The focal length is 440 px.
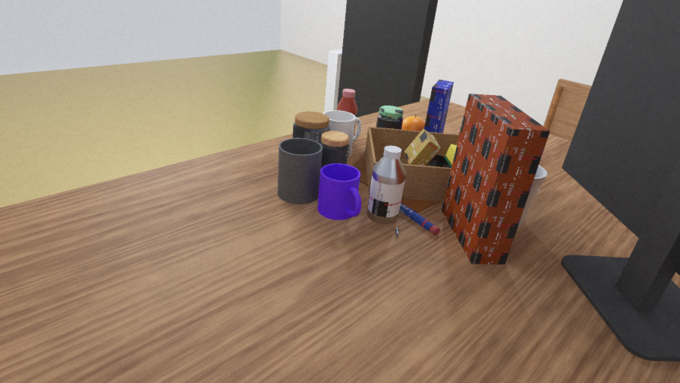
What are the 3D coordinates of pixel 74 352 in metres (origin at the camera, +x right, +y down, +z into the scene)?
(-0.308, 0.186, 0.512)

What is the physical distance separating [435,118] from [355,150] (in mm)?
208

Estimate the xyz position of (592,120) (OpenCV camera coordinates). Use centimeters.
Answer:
(46.8, -13.2, 82.0)

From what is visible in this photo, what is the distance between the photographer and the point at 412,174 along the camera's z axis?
879 mm

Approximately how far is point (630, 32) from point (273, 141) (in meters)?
0.763

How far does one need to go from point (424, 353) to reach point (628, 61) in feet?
1.938

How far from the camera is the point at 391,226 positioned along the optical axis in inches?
32.03

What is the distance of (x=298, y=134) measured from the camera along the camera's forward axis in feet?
3.111

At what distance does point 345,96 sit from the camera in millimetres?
1072

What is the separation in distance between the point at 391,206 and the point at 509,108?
257mm

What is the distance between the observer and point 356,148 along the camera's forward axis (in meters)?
1.119

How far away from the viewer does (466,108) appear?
30.48 inches

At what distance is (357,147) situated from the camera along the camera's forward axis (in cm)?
112.8

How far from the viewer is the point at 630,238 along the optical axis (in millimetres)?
853

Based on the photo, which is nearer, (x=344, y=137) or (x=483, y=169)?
(x=483, y=169)

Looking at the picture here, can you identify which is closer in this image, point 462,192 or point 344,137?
point 462,192

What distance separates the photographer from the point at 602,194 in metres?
0.780

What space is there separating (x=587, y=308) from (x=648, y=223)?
15.0 centimetres

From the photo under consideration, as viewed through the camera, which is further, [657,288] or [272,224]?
[272,224]

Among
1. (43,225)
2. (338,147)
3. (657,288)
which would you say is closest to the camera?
(657,288)

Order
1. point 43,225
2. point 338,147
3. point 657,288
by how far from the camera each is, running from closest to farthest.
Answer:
point 657,288, point 43,225, point 338,147

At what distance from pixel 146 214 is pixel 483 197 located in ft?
1.875

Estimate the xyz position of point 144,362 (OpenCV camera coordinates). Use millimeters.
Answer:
(-225, 197, 508)
